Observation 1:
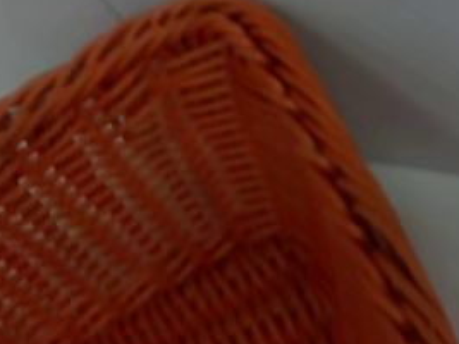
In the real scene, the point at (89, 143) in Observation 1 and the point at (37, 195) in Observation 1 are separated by 3.0 cm, point to point.
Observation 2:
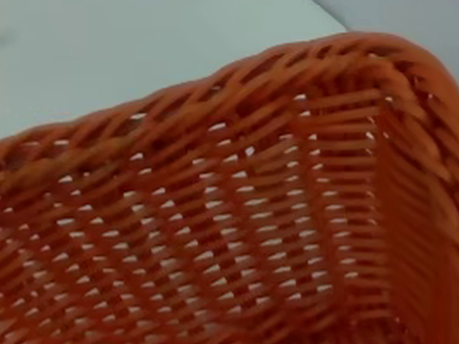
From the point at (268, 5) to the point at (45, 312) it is 24.4 cm.
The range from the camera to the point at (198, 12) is 55.0 cm.
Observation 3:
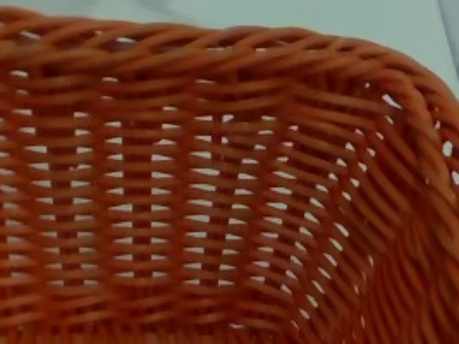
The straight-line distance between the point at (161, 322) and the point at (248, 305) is 3.1 cm.
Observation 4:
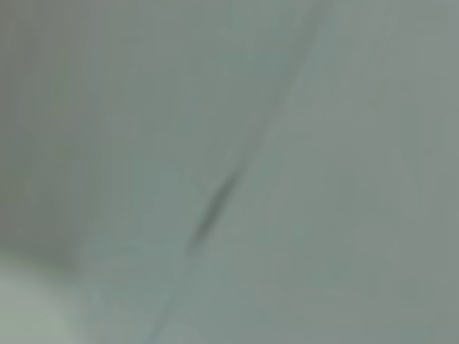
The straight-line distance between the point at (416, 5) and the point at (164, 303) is 24.5 cm.
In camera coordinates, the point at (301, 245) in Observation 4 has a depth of 51.2 cm.
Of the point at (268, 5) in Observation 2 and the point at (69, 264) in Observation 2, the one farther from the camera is the point at (268, 5) in Observation 2.
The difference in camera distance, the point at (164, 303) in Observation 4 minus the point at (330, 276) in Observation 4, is 14.6 cm.
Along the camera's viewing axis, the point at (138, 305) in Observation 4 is 65.7 cm out.
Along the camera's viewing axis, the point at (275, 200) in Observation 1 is 37.2 cm out.
